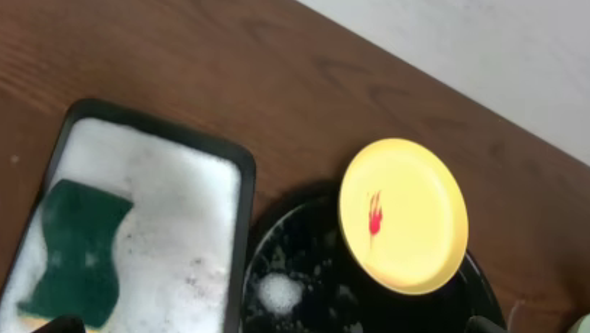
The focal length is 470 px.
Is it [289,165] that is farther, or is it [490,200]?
[490,200]

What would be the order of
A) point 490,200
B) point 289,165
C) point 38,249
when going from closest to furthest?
point 38,249
point 289,165
point 490,200

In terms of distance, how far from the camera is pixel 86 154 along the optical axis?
1.393ft

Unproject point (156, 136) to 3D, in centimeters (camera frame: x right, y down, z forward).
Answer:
(-13.9, -3.0, 46.7)

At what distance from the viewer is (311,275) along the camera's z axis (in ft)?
1.623

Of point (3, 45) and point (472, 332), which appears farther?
point (3, 45)

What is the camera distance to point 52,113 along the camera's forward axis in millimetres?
444

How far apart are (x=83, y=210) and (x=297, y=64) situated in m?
0.354

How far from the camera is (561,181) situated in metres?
0.824

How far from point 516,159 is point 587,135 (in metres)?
0.158

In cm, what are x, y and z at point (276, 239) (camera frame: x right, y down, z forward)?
(-2.0, 7.7, 49.3)

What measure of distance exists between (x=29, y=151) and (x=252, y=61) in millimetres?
290

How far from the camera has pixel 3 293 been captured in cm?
33.6

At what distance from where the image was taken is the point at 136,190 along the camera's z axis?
1.428 feet

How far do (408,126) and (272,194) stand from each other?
26.8 cm

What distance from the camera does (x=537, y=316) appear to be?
2.096 feet

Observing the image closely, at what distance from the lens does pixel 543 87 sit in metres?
0.765

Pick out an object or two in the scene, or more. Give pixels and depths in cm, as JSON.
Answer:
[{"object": "yellow plate", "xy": [404, 216], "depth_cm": 58.0}]
